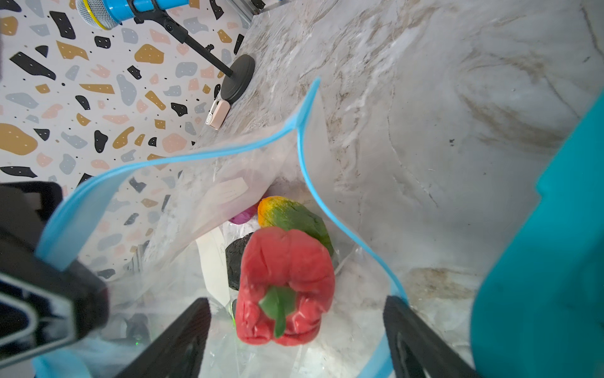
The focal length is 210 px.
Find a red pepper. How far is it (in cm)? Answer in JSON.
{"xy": [283, 281], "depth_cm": 11.9}
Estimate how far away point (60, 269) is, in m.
0.073
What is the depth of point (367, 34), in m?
0.278
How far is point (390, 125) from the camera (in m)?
0.218
